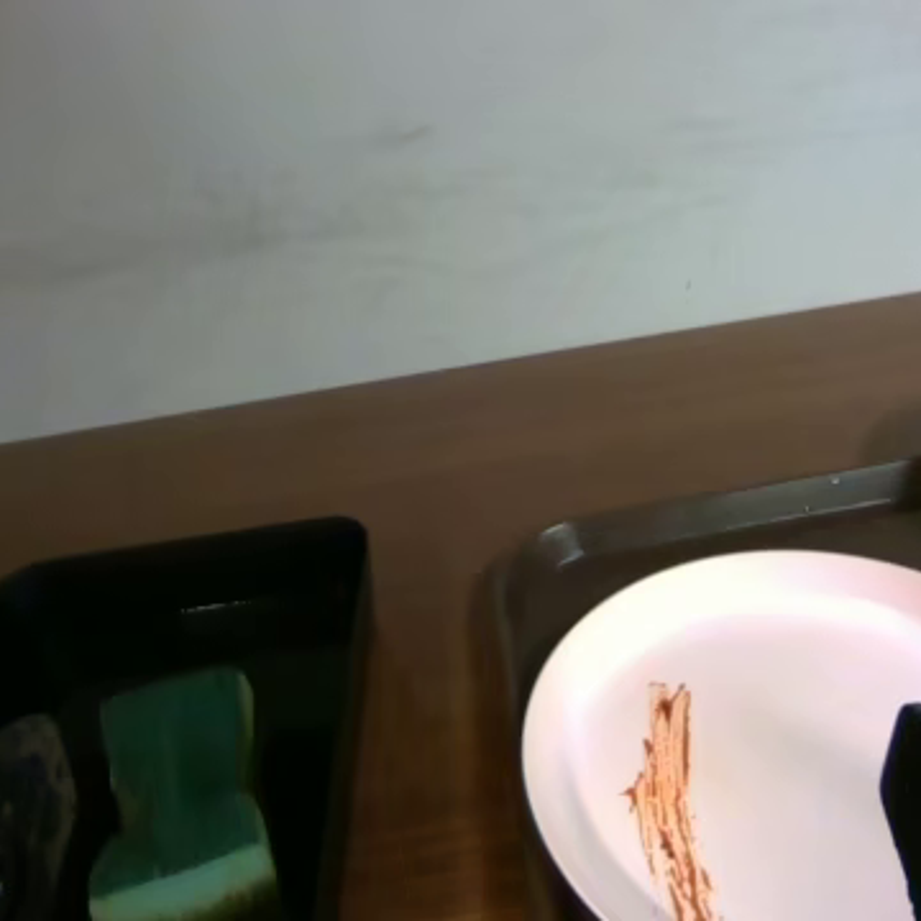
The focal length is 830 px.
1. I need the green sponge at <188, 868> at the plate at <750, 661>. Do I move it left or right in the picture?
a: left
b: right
b
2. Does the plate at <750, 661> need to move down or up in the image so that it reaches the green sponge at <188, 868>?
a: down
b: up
a
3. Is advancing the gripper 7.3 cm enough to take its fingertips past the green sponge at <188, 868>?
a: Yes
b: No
b
